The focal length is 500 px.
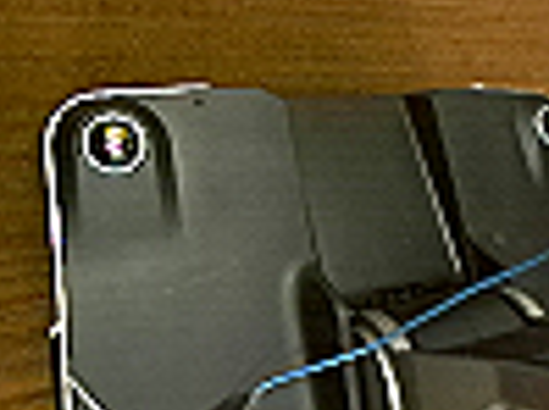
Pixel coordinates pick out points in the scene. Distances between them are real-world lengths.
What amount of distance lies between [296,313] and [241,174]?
143 mm

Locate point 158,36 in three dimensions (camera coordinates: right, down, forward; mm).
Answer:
(-177, -262, 797)

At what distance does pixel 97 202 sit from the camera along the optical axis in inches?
17.83

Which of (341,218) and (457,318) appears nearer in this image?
(457,318)

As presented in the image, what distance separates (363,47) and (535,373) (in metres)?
0.57

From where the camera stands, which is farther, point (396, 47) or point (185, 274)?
point (396, 47)

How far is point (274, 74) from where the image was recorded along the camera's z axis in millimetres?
684

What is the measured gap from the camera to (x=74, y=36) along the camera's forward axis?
74.8 centimetres

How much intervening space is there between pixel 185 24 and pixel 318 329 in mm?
563

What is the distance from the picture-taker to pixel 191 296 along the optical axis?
0.46 m

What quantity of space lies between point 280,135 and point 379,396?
10.48 inches

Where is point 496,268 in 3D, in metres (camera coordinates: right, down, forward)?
(0.256, 0.074, 0.558)

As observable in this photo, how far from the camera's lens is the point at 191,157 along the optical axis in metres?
0.49

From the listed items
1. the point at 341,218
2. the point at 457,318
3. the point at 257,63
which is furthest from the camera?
the point at 257,63

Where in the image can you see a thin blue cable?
(485, 285)

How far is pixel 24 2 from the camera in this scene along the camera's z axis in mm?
729

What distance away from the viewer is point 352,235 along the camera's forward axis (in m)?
0.55

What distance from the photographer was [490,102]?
2.038 feet
